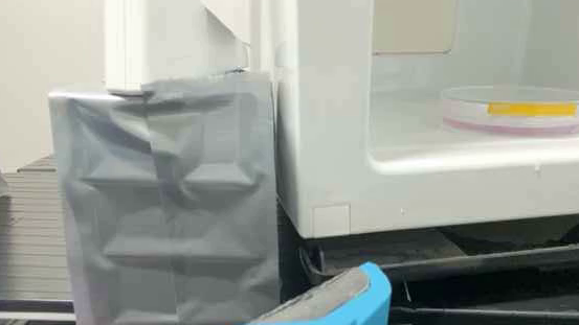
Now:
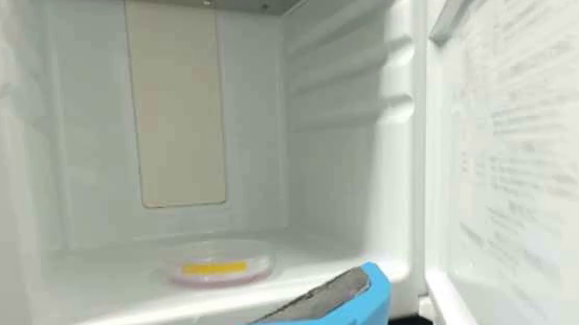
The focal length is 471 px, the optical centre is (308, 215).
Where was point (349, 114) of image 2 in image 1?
out of view
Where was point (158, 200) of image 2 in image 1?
[376, 46]
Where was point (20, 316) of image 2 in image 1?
[356, 139]
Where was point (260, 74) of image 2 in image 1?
out of view
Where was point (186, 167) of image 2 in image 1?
[413, 5]
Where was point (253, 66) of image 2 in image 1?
out of view
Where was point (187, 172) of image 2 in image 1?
[413, 12]
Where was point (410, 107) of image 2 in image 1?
out of view
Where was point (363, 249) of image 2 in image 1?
out of view
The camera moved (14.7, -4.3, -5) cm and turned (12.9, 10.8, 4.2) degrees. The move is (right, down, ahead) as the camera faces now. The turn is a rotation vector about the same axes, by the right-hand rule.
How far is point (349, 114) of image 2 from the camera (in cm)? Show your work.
In image 1: out of view, so can't triangulate
Depth by eye ≈ 46.2 cm
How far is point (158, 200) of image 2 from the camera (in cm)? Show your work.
In image 1: (376, 46)
Lens distortion: small
Corrected for the turn = (376, 46) rotated by (-12.9, -10.8, -4.2) degrees = (277, 158)
Disparity in x = 277 − 158 = 119 px
Pixels from centre = 277 − 308 = -31 px
Depth = (focal length × move right − pixels from centre × move ahead) / disparity = (471 × 14.7 − (-31) × (-5)) / 119 = (6923.7 − 155) / 119 = 6768.7 / 119 = 56.9 cm
